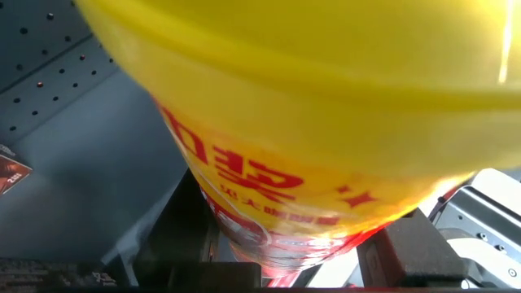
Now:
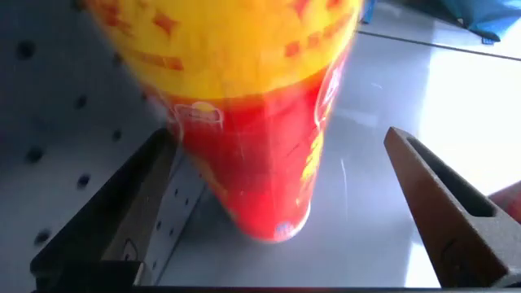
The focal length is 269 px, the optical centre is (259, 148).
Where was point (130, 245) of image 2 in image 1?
on the gripper
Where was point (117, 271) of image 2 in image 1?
on the gripper
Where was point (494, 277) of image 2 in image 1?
on the gripper
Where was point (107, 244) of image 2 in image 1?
on the gripper
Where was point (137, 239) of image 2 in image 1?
on the gripper
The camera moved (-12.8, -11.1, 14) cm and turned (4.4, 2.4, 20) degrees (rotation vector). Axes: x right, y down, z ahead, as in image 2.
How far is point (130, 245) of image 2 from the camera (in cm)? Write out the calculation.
Same point in image 1: it moves with the camera, so can't triangulate
Depth by eye ≈ 7.8 cm
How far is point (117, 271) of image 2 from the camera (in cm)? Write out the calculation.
Same point in image 1: it moves with the camera, so can't triangulate
Depth by eye ≈ 6.2 cm
